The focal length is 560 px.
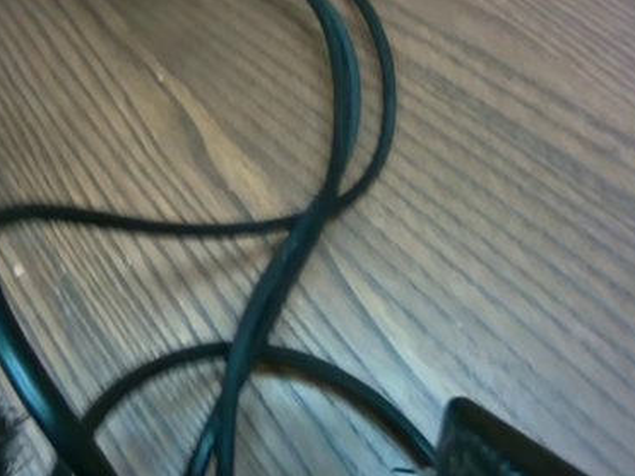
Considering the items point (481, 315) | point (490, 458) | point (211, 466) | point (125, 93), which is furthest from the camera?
point (125, 93)

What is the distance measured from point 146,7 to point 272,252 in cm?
11.9

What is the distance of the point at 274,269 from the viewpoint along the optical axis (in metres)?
0.177

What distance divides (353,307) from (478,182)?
6.3 cm

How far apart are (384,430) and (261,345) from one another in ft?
0.137

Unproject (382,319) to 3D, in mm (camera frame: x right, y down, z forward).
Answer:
(19, 25, 175)

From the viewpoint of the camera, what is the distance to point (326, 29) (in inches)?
8.54

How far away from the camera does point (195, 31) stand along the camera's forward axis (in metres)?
0.214

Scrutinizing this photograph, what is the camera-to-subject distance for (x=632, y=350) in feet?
0.589

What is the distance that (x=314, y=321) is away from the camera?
0.172 metres

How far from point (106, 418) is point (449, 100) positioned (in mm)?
159

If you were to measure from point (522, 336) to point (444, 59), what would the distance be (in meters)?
0.107

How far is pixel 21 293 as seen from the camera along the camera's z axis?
165mm

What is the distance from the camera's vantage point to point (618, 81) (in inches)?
8.71

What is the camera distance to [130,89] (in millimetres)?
200

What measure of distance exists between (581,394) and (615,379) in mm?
11

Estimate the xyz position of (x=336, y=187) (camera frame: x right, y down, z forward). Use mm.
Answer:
(6, -17, 189)

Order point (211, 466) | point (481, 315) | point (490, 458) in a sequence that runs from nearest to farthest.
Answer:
1. point (490, 458)
2. point (211, 466)
3. point (481, 315)

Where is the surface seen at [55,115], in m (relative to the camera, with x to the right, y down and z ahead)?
(-0.097, -0.045, 0.192)

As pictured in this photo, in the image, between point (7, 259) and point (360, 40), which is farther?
point (360, 40)

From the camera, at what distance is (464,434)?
9.0cm

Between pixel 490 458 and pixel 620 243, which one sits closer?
pixel 490 458

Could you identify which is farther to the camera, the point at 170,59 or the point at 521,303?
the point at 170,59
